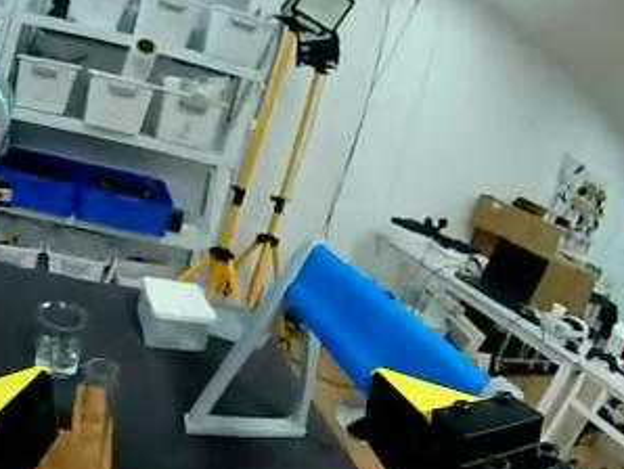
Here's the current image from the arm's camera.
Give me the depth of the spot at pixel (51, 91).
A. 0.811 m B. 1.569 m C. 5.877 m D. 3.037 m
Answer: B
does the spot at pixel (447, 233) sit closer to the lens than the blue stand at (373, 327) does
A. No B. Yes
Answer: A
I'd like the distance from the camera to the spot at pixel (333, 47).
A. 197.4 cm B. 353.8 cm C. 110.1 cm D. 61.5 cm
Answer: A
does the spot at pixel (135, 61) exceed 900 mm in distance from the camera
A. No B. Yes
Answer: B
